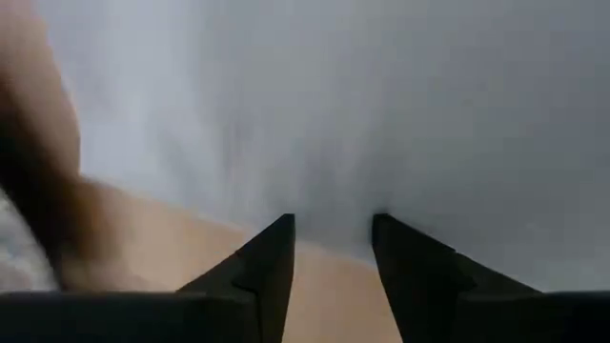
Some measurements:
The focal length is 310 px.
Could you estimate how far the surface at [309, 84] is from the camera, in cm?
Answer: 9.2 cm.
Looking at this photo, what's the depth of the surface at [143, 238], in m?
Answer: 0.166 m.
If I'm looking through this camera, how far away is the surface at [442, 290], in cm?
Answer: 6.3 cm.
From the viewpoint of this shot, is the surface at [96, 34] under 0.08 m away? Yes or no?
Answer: No.
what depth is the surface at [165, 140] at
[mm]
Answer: 124 mm.
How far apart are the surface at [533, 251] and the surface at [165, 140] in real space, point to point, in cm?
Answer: 13.6 cm.
